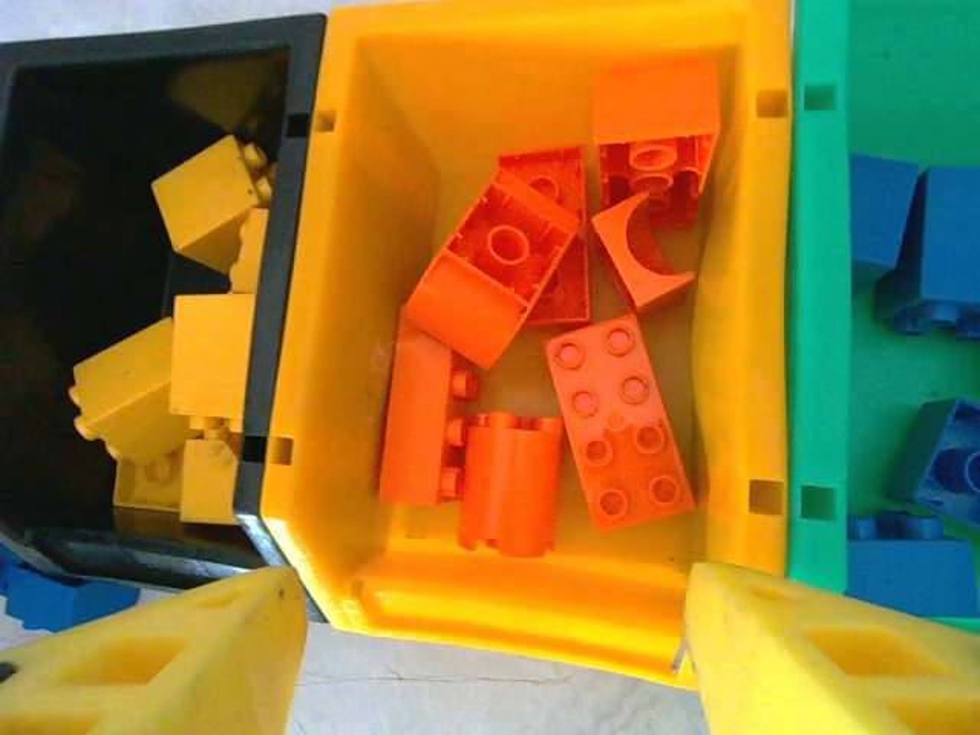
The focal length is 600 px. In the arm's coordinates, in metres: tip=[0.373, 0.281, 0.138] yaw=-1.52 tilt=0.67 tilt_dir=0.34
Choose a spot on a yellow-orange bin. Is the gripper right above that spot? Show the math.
Yellow-orange bin: at (368, 153)
Going straight down, the gripper lands at: (564, 533)
Gap right in the image: about -0.048 m
Gap up in the image: about 0.113 m
Image right, in the arm's axes = (cos(yaw), sin(yaw)) = (cos(-1.52), sin(-1.52)) = (0.051, -0.999)
Image up, in the arm's axes = (-sin(yaw), cos(yaw)) = (0.999, 0.051)
Move = gap right * image right + gap up * image up = -0.048 * (0.051, -0.999) + 0.113 * (0.999, 0.051) = (0.110, 0.054) m
Target = tip + move = (0.373, 0.281) + (0.110, 0.054) = (0.483, 0.335) m
Distance to move = sqrt(0.110^2 + 0.054^2) = 0.123 m
Lined up (within 0.02 m)? 0.123 >= 0.02, so no
